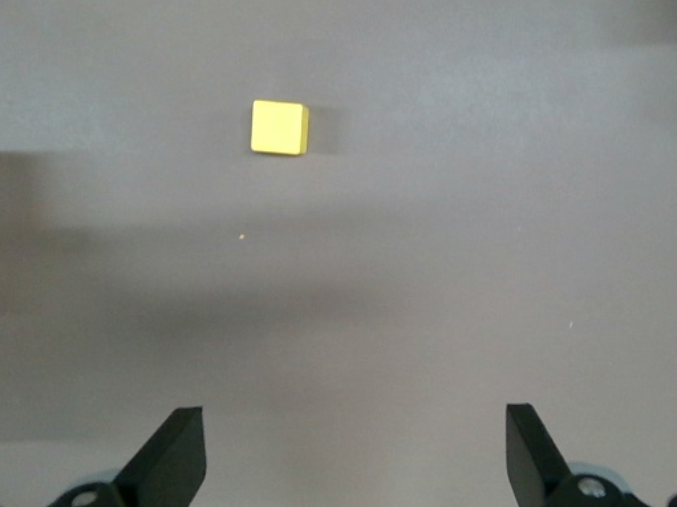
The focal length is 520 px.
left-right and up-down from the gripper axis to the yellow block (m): 0.092 to the left; 0.123 up
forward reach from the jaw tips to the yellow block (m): 0.362
